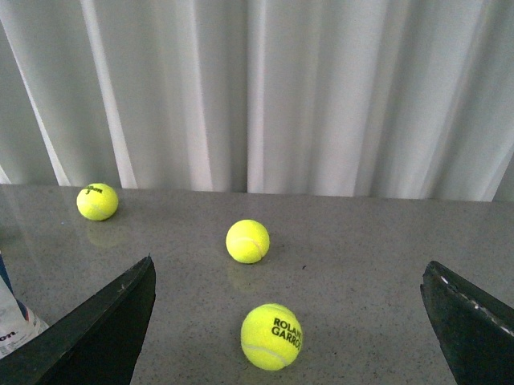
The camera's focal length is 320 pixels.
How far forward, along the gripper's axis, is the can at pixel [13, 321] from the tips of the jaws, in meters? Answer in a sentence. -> Along where the gripper points, the separation between its tips and the can at pixel [13, 321] is 0.121 m.
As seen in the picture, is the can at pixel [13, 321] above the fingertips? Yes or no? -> No.
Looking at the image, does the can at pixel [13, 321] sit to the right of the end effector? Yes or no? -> no
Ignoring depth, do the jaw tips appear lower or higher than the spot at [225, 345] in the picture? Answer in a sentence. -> In the picture, the jaw tips appear higher than the spot at [225, 345].
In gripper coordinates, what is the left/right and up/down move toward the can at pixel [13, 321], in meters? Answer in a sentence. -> The in-plane displacement from the gripper axis to the can at pixel [13, 321] amounts to 0.237 m left and 0.180 m down.
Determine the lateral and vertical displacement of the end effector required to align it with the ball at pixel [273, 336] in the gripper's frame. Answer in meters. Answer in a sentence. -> The in-plane displacement from the gripper axis to the ball at pixel [273, 336] amounts to 0.008 m right and 0.220 m down.
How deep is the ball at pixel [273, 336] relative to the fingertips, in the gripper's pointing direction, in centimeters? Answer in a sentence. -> For the fingertips to be even with the ball at pixel [273, 336], the arm must advance 13.6 cm.
